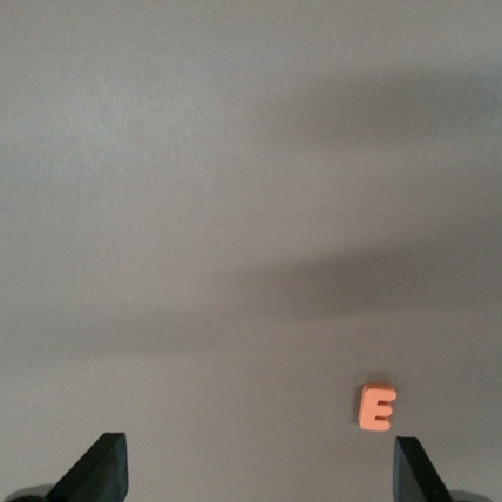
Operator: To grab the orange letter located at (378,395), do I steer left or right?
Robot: Right for the orange letter located at (378,395).
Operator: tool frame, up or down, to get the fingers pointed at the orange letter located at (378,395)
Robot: Go down.
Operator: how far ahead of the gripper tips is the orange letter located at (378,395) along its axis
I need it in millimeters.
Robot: I'd say 130 millimeters.
